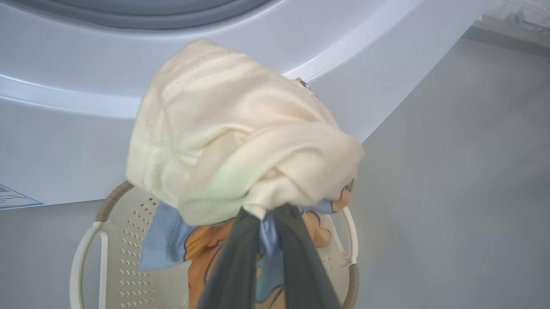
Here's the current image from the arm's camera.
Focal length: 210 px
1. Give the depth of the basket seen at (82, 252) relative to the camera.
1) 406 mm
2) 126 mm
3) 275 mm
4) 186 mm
4) 186 mm
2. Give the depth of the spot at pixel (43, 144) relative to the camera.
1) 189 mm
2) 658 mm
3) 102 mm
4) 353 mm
1) 189 mm
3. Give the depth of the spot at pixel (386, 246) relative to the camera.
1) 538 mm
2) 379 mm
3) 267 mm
2) 379 mm
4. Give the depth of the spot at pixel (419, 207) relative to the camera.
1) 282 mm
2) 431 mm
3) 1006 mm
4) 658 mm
2) 431 mm
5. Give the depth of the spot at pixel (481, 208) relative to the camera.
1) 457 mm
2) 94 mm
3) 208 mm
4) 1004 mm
1) 457 mm
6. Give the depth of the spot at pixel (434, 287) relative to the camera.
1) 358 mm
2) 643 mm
1) 358 mm
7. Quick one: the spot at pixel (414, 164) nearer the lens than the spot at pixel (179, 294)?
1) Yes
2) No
2) No
